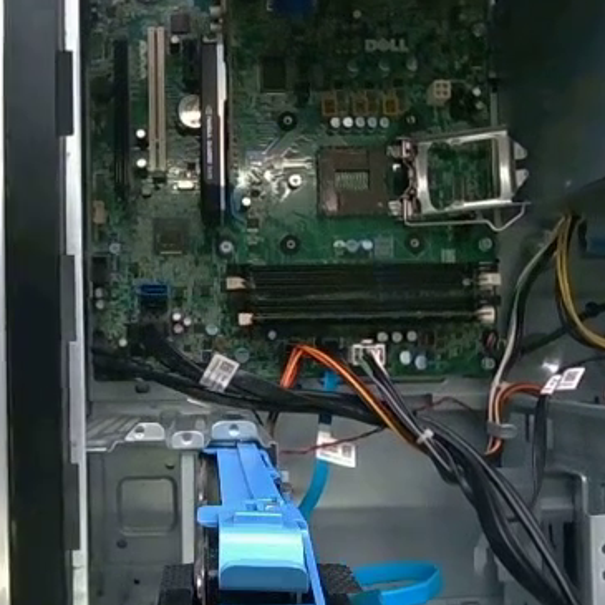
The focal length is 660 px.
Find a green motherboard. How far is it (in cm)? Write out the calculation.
Location: (370, 68)
Opposite edges: (288, 345), (292, 12)
Apparent span = sqrt((292 - 288)^2 + (345 - 12)^2) = 333 px
True span: about 20.4 cm
Depth = focal length * true span / apparent span = 660 * 20.4 / 333 = 40.4 cm
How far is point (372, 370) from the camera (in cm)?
35.8
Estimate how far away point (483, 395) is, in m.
0.402
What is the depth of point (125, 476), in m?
0.405
